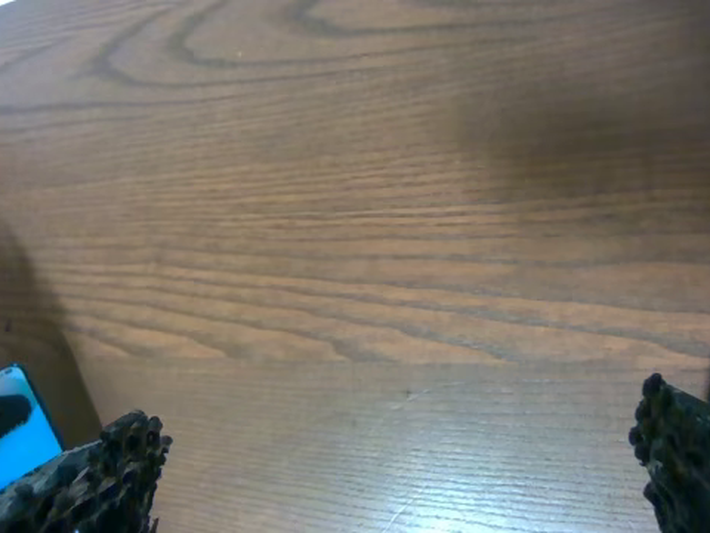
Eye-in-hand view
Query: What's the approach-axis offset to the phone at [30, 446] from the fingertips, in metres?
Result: 0.169 metres from the fingertips.
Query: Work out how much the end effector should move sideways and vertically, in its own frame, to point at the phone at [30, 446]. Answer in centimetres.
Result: The gripper should go 23.8 centimetres to the left and 17.5 centimetres down.
